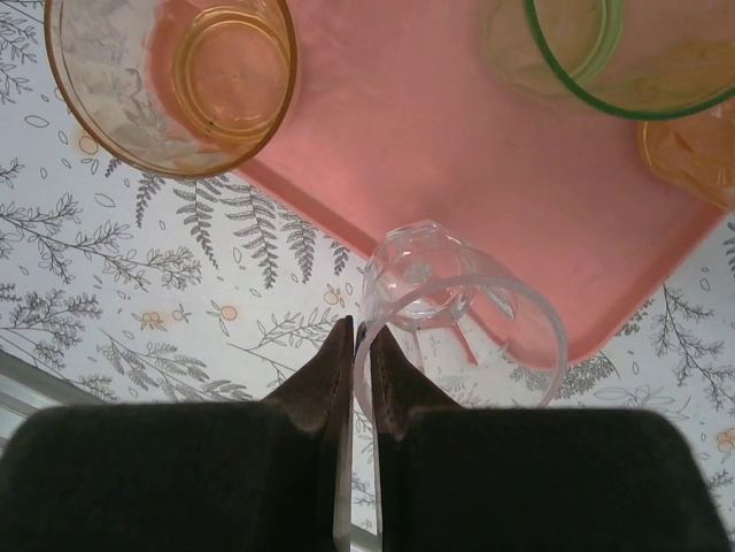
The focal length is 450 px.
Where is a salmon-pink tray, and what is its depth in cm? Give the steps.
Position in the image: (402, 135)
Edge pixels: (299, 46), (655, 286)
Size in pixels = √((655 - 299)² + (286 - 46)²) = 429 px
Actual size ≈ 21.6 cm
Depth = focal length × actual size / size in pixels = 450 × 21.6 / 429 = 22.7 cm
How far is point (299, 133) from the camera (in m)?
0.215
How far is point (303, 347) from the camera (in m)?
0.253
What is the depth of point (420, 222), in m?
0.229
